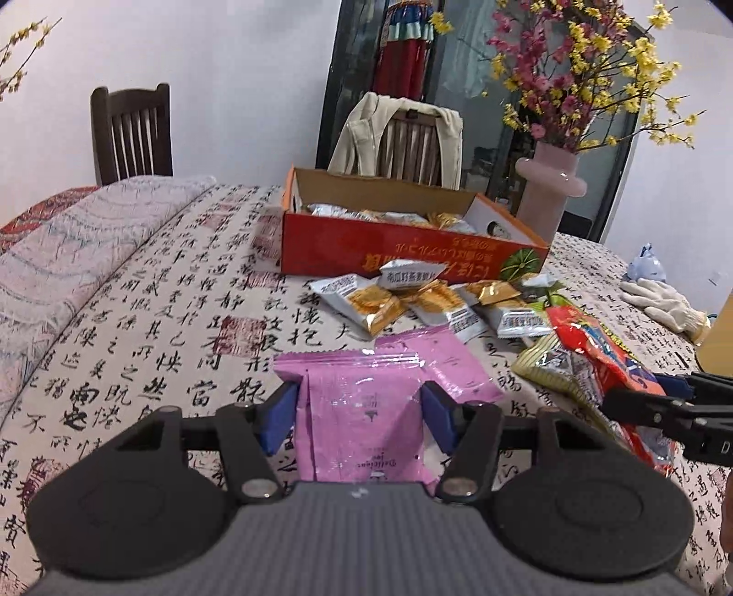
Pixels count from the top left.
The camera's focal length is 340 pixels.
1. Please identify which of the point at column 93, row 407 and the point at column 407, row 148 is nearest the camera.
The point at column 93, row 407 is closest.
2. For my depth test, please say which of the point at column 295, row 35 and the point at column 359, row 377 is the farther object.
I think the point at column 295, row 35.
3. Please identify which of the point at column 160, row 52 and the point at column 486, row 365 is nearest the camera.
The point at column 486, row 365.
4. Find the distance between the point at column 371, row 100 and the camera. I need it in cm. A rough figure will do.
110 centimetres from the camera.
